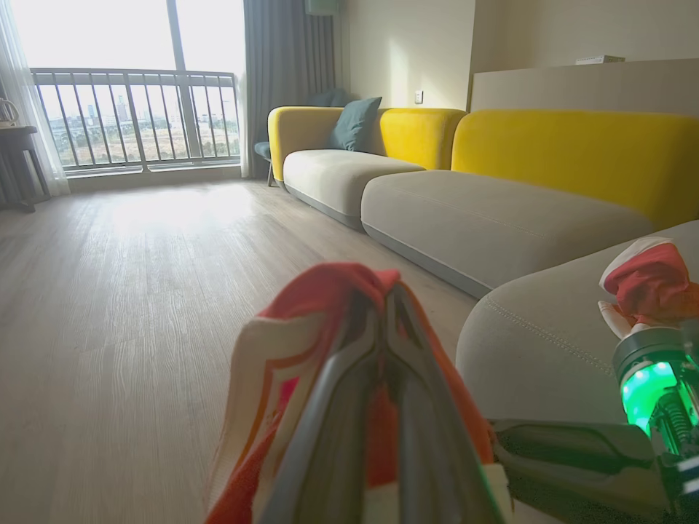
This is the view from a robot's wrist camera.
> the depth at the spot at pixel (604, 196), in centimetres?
123.6 cm
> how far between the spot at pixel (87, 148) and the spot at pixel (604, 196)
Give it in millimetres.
3659 mm
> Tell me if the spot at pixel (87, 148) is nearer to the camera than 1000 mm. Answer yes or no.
no
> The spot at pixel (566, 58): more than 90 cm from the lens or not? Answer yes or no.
yes
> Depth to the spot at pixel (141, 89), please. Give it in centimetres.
311.7 cm
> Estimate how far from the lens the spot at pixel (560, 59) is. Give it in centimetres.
182.4 cm
